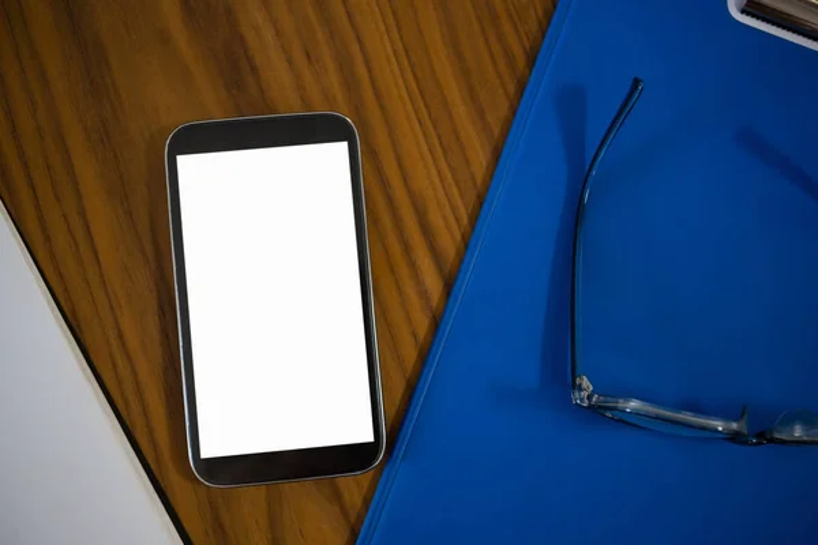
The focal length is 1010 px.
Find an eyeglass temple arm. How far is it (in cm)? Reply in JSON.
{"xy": [584, 198], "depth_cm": 39.4}
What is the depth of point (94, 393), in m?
0.381
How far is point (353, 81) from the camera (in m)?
0.393
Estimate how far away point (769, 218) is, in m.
0.414
